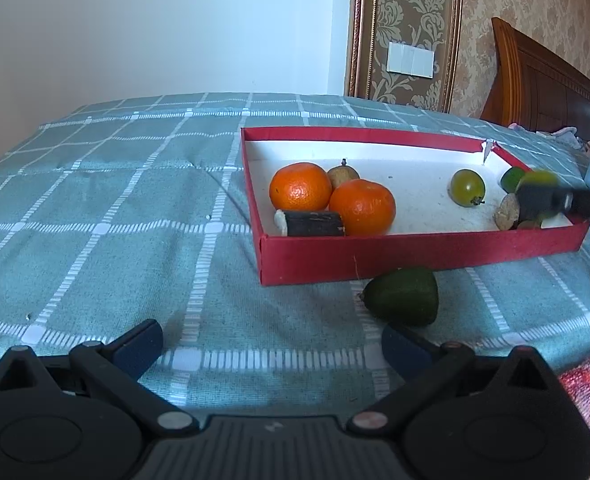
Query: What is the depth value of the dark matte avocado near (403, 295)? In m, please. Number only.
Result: 0.155
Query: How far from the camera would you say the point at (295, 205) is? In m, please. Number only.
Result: 0.219
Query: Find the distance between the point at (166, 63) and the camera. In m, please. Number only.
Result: 0.712
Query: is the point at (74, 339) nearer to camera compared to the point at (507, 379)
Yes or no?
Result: No
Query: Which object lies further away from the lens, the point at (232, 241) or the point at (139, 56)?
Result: point at (139, 56)
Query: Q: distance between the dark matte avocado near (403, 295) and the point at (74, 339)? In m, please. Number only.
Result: 0.166
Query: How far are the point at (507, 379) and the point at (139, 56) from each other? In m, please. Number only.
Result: 0.902
